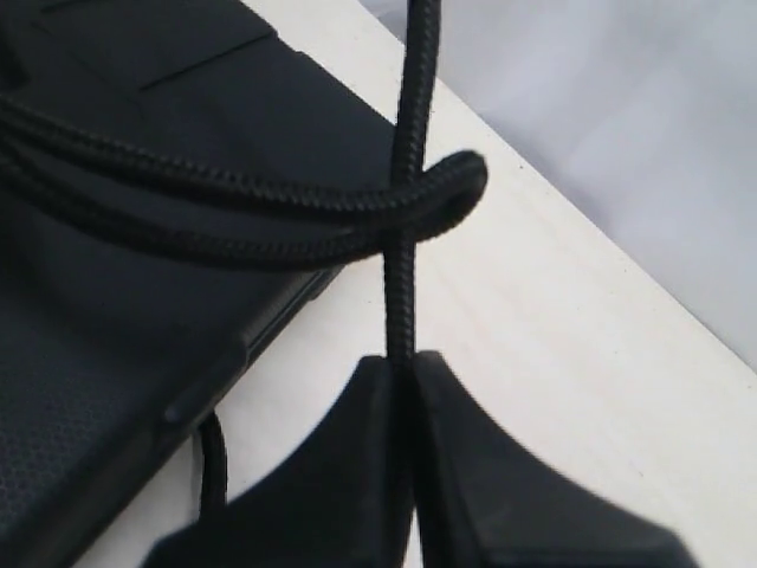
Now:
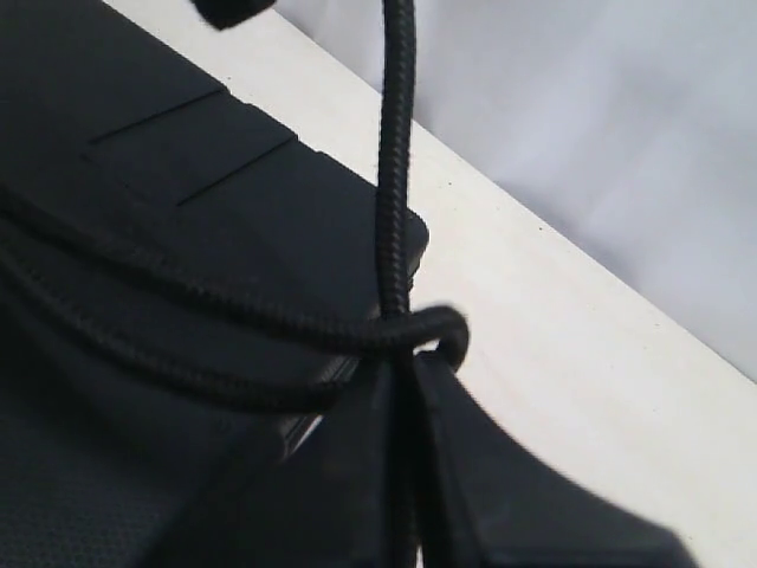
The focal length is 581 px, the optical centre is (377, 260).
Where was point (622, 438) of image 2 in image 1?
[584, 377]
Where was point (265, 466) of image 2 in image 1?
[228, 374]
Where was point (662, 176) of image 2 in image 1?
[650, 121]
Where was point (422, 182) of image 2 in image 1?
hidden
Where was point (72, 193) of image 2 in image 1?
[20, 61]
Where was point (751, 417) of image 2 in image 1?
[707, 366]
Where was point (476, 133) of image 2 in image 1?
[464, 61]
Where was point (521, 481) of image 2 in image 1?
on the gripper
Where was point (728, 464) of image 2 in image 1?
[681, 408]
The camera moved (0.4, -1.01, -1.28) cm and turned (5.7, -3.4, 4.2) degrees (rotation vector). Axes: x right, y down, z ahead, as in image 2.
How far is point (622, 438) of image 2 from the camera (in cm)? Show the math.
Match in image 1: (584, 377)
Lens distortion: small
Corrected for the turn = (584, 377) rotated by (-5.7, 3.4, -4.2) degrees = (640, 424)
Disparity in x = 640 - 622 = 18 px
Pixels from centre = 640 - 377 = 263 px
Depth = (focal length * move right - pixels from centre * move ahead) / disparity = (581 * 0.4 - 263 * (-1.28)) / 18 = (232.4 - (-336.64)) / 18 = 569.04 / 18 = 31.6 cm
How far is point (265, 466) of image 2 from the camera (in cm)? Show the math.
Match in image 1: (228, 374)
Lens distortion: small
Corrected for the turn = (228, 374) rotated by (-5.7, 3.4, -4.2) degrees = (272, 443)
Disparity in y = 443 - 466 = -23 px
Pixels from centre = 443 - 260 = 183 px
Depth = (focal length * move down - pixels from centre * move ahead) / disparity = (581 * (-1.01) - 183 * (-1.28)) / (-23) = (-586.81 - (-234.24)) / (-23) = -352.57 / (-23) = 15.3 cm
